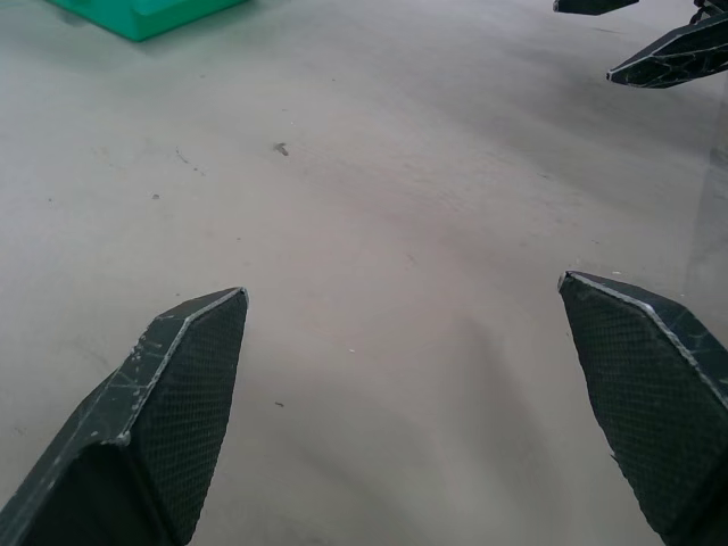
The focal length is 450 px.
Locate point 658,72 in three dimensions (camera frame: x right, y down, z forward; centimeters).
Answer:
(13.8, -9.6, 20.9)

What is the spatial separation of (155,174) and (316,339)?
9.5cm

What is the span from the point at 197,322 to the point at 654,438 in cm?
7.5

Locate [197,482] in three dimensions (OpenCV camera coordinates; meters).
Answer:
(-0.027, 0.033, 0.071)

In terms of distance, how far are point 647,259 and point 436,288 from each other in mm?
86

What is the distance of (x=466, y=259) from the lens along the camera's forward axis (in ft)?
0.511

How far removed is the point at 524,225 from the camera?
0.563 feet

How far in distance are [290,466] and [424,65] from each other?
229mm

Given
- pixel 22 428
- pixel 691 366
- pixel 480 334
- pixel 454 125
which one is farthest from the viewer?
pixel 454 125

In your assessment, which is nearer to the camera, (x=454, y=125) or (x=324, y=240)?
(x=324, y=240)

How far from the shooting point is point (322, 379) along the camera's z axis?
4.68 inches

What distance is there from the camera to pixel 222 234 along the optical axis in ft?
0.498

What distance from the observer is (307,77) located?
229 millimetres

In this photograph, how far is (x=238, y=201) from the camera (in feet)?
0.537

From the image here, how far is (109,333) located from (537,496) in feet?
0.383

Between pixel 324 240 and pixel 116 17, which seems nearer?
pixel 324 240

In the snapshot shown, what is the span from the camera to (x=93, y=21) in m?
0.234

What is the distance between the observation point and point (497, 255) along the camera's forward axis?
0.158m

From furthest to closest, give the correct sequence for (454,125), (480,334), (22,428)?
(454,125)
(480,334)
(22,428)

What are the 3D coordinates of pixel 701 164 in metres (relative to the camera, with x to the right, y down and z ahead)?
(0.165, -0.054, 0.217)

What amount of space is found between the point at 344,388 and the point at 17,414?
78mm

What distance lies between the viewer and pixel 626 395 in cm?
7.6

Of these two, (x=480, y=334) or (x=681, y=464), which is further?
(x=480, y=334)
